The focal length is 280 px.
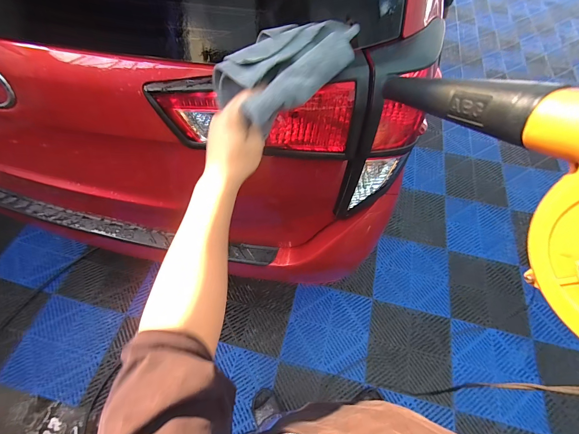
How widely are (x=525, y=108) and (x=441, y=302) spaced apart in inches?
61.05

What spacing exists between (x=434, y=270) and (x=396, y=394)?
2.268 ft

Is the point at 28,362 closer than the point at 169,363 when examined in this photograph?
No

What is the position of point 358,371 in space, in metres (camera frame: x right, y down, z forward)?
(0.323, 0.722, 1.318)

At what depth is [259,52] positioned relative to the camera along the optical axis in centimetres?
40.2

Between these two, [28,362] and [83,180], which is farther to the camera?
[28,362]

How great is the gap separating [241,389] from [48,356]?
989 millimetres

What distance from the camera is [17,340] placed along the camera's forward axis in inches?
54.26

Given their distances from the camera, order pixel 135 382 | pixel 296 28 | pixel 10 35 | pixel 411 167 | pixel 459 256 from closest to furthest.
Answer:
pixel 135 382, pixel 296 28, pixel 10 35, pixel 459 256, pixel 411 167

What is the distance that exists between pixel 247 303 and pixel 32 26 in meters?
1.385

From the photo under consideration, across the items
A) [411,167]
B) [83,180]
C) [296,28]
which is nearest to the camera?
[296,28]

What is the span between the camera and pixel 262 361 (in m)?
1.337

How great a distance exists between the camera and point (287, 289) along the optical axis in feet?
4.933

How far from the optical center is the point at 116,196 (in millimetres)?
768

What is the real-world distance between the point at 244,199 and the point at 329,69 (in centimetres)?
80.9

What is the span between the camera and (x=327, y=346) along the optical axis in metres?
1.385

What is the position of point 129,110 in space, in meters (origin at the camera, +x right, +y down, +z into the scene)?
(-0.295, -0.197, 0.522)

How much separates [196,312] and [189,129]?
0.336m

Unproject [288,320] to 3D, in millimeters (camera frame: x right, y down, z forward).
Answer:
(-6, 527, 1437)

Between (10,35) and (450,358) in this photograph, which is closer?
(10,35)

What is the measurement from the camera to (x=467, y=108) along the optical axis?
257 mm

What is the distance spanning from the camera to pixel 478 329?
1423 millimetres

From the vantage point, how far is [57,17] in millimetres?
1004
